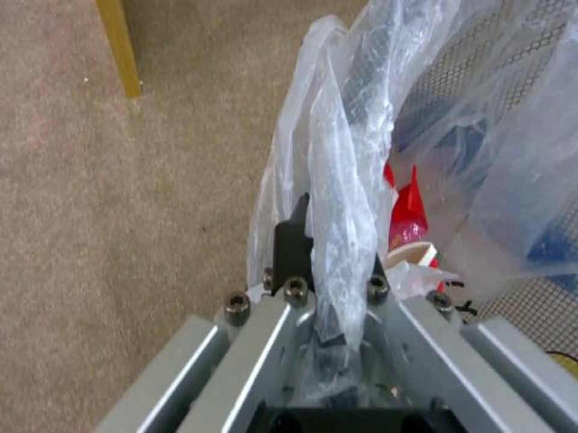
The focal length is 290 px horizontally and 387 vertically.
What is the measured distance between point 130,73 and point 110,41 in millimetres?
49

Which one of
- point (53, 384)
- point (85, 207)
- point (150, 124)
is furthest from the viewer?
point (150, 124)

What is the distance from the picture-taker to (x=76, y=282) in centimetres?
36.5

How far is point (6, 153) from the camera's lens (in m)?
0.40

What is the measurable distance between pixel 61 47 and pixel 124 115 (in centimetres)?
15.0

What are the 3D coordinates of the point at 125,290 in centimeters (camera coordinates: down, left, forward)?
(7.3, 21.1, 37.3)

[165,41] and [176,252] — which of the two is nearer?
[176,252]

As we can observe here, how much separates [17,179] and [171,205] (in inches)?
8.13

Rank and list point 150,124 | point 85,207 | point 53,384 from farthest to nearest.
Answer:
point 150,124
point 85,207
point 53,384

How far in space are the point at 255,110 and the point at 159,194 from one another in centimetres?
19.3

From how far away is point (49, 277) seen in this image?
36.2 centimetres

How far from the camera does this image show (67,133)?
429mm

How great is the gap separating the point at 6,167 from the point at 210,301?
0.32 m

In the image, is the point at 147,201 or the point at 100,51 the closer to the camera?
the point at 147,201

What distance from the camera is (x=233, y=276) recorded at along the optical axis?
0.41 meters

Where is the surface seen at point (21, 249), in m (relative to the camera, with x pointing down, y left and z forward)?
(0.033, 0.342, 0.366)

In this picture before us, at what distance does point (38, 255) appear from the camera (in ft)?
1.21

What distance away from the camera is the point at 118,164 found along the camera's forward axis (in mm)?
428

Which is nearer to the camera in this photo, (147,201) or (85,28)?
(147,201)

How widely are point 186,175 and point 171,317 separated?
0.16 metres

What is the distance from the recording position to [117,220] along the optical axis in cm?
40.0

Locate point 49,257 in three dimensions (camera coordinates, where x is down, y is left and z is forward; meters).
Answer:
(0.041, 0.309, 0.369)

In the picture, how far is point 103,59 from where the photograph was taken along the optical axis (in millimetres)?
484
